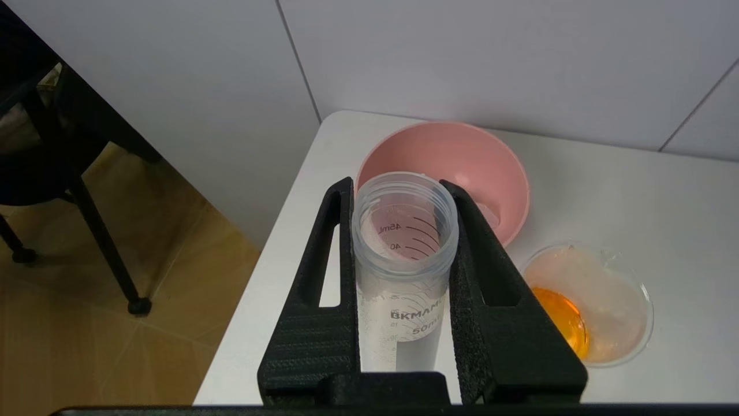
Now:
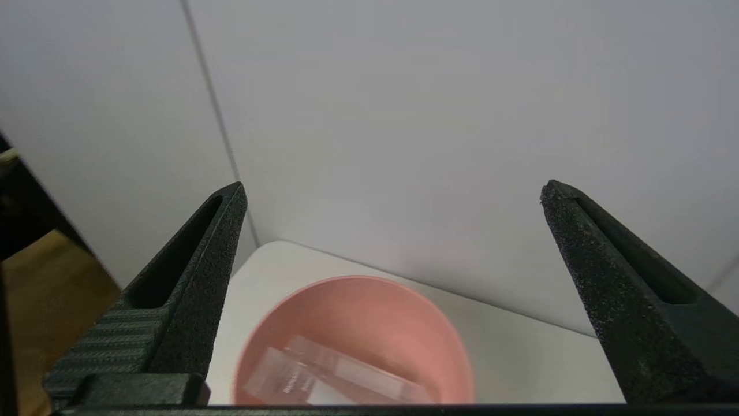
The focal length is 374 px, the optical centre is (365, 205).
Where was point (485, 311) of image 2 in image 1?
[528, 139]
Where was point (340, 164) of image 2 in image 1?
[397, 28]
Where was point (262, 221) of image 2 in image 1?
[321, 96]
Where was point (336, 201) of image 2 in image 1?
[393, 64]
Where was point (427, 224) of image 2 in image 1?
[477, 71]
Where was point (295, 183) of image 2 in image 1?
[354, 53]
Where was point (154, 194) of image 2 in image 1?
[217, 88]
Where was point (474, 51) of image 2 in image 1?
out of view
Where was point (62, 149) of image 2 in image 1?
[121, 60]
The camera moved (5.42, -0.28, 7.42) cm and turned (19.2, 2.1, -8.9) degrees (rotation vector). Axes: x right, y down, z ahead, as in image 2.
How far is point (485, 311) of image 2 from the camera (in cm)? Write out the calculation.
Match in image 1: (528, 139)
Lens distortion: small
Without the rotation = (528, 139) rotated by (-19.2, -2.1, 8.9) degrees = (512, 290)
Disparity in x = 512 - 485 = 27 px
Pixels from centre = 512 - 365 = 147 px
Depth = (focal length × move right - pixels from centre × move ahead) / disparity = (374 × 5.42 - 147 × 7.42) / 27 = (2027.08 - 1090.74) / 27 = 936.34 / 27 = 34.7 cm
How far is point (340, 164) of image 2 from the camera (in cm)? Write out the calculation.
Match in image 1: (397, 28)
Lens distortion: small
Without the rotation = (397, 28) rotated by (-19.2, -2.1, 8.9) degrees = (396, 170)
Disparity in x = 396 - 340 = 56 px
Pixels from centre = 396 - 365 = 31 px
Depth = (focal length × move right - pixels from centre × move ahead) / disparity = (374 × 5.42 - 31 × 7.42) / 56 = (2027.08 - 230.02) / 56 = 1797.06 / 56 = 32.1 cm
